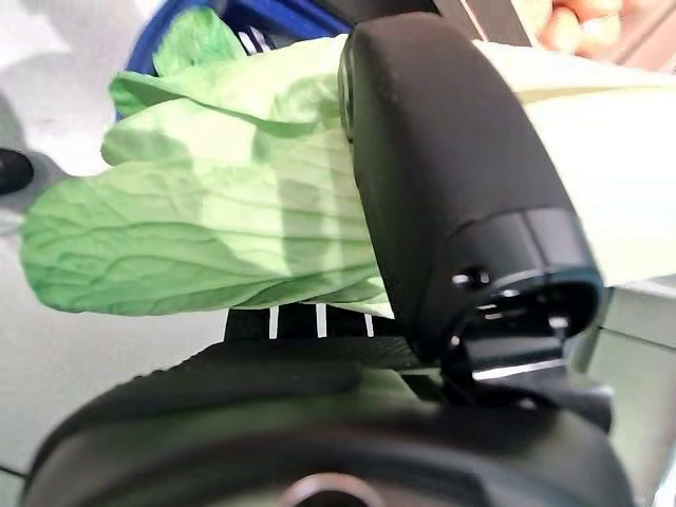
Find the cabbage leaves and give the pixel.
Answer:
(212, 223)

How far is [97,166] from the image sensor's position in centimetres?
52.3
